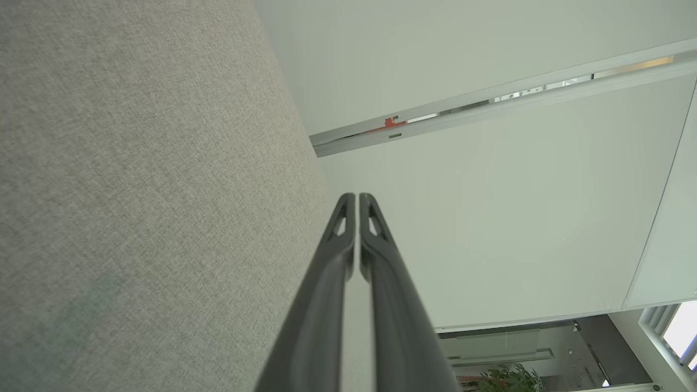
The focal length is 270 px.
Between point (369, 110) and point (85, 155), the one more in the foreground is point (85, 155).
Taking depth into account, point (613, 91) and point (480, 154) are 34 centimetres apart.
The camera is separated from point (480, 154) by 75 centimetres.
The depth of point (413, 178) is 81 centimetres.
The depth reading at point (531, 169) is 75 centimetres.
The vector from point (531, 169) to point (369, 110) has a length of 49 centimetres.
